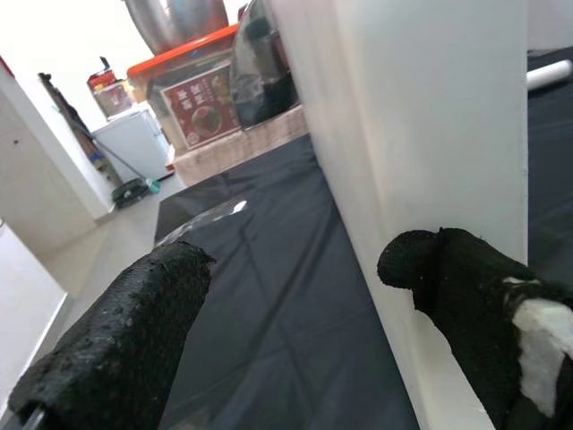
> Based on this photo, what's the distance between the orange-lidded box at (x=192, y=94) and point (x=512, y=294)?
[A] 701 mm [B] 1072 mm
[B]
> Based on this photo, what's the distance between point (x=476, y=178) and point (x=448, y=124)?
18 mm
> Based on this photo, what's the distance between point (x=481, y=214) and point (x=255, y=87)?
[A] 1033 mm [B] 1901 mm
[A]
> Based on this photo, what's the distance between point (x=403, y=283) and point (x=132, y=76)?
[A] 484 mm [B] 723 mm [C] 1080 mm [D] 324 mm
[C]
